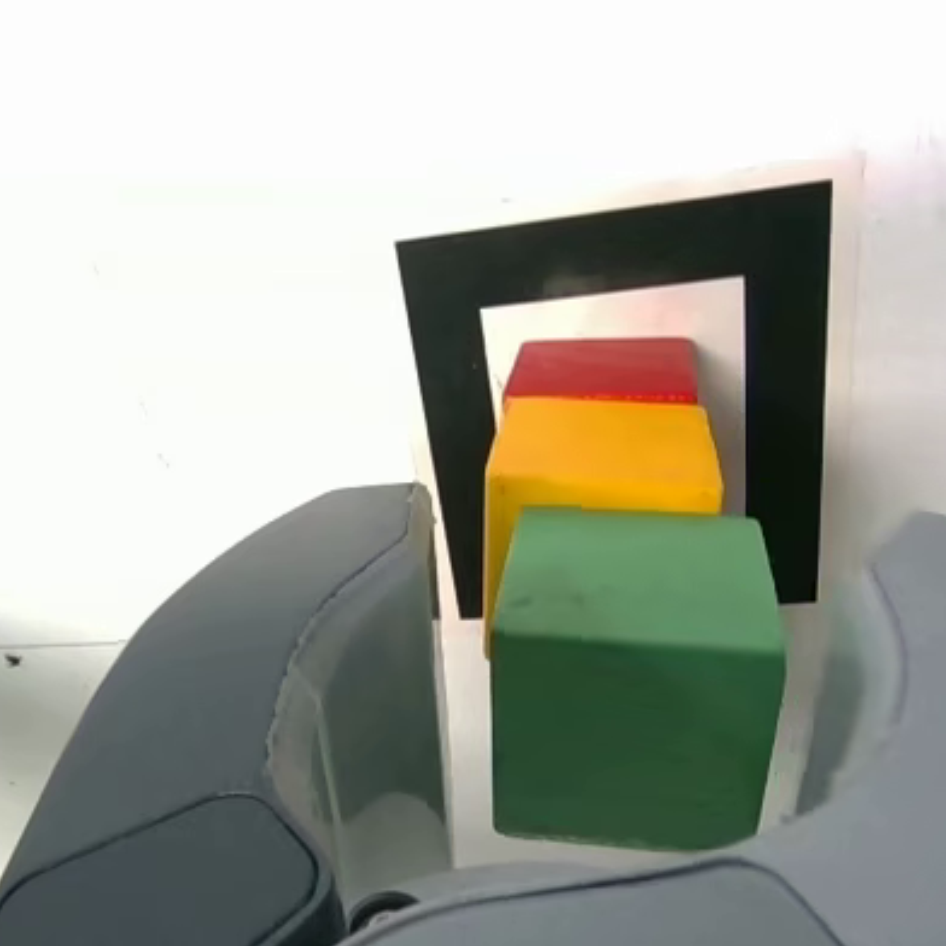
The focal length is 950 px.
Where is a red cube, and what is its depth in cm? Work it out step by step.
Pixel: (599, 370)
Endpoints: (512, 371), (696, 371)
Size in the image = 696 - 512 = 184 px
Actual size: about 4.0 cm
Depth = focal length * actual size / size in the image = 950 * 4.0 / 184 = 20.7 cm
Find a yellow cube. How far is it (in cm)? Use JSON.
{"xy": [599, 457], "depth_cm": 16.8}
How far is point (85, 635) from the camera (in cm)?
30.4
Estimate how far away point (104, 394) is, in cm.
25.9
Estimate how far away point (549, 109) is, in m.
0.20
